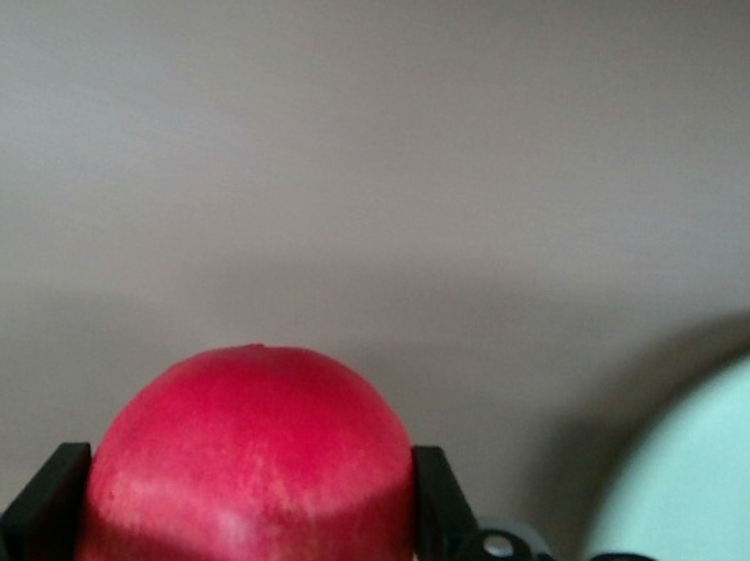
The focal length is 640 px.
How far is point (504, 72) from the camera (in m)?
0.253
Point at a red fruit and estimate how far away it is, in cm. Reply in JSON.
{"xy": [251, 484], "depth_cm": 11.8}
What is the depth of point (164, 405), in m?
0.134
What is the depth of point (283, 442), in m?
0.124
